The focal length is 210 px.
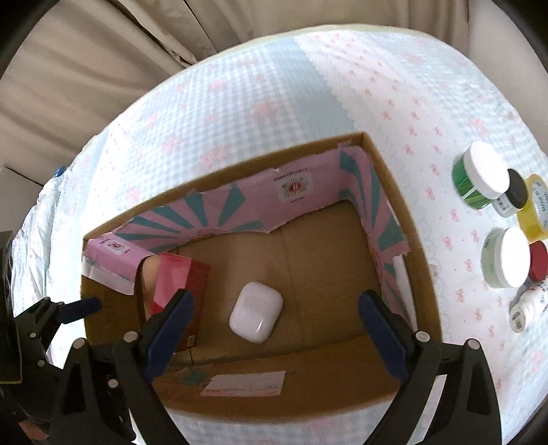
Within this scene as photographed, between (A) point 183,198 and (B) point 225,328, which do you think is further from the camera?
(B) point 225,328

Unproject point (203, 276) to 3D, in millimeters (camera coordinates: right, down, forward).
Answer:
(-76, 47, 217)

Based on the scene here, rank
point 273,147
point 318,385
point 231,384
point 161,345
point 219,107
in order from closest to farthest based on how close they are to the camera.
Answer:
1. point 161,345
2. point 318,385
3. point 231,384
4. point 273,147
5. point 219,107

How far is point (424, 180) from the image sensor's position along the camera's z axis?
7.45 inches

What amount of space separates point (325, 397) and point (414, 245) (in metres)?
0.103

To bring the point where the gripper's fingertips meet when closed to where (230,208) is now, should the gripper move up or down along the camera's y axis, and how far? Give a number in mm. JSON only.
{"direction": "up", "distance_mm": 57}

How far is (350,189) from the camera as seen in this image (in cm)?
18.3

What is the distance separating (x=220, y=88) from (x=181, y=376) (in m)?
0.456

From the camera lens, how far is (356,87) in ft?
0.808

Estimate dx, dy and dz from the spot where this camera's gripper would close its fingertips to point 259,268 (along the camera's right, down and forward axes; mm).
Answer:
(-16, 0, 85)

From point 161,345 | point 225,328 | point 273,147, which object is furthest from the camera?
point 273,147

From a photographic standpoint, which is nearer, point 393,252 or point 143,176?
point 393,252

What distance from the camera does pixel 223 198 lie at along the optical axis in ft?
0.517

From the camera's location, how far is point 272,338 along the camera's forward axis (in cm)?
19.2

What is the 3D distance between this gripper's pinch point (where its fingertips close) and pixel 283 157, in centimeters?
8.6

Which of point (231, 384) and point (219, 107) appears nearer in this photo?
point (231, 384)

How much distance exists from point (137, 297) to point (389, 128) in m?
0.401

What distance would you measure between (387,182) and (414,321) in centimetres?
8.7

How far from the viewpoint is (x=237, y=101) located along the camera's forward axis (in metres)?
0.297

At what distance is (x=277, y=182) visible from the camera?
15.1cm

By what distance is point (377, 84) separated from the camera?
239 mm

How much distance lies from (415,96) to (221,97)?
332 mm

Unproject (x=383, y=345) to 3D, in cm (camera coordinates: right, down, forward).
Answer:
(4.9, 5.0, 7.4)

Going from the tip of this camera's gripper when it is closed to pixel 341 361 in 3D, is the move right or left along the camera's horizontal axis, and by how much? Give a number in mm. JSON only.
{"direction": "right", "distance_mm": 52}

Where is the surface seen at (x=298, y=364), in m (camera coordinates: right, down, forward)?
(0.021, 0.111, 0.152)

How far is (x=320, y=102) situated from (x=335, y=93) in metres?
0.031

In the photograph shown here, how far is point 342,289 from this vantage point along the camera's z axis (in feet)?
0.623
